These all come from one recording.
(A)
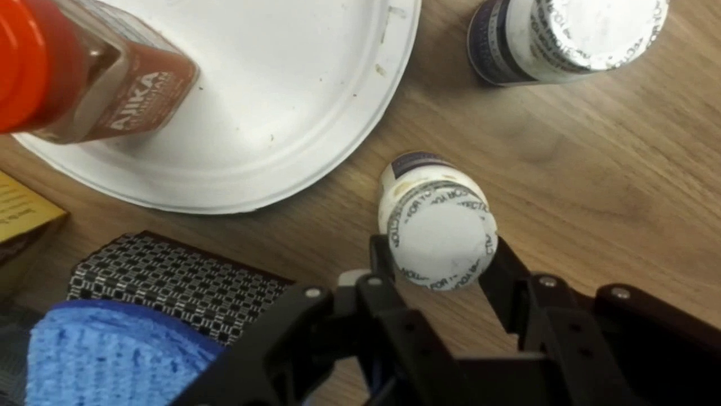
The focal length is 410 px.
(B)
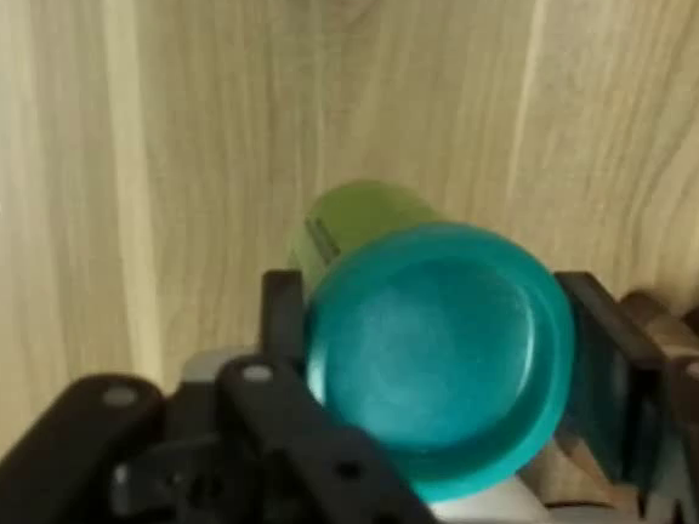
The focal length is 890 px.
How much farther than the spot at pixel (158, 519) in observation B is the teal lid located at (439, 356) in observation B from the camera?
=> 0.041 metres
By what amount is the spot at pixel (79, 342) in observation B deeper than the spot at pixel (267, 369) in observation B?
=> 0.229 metres
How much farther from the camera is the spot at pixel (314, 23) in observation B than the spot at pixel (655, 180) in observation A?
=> 0.078 metres
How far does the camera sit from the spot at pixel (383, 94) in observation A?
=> 0.197 metres
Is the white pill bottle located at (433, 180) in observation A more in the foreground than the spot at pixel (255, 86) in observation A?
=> yes
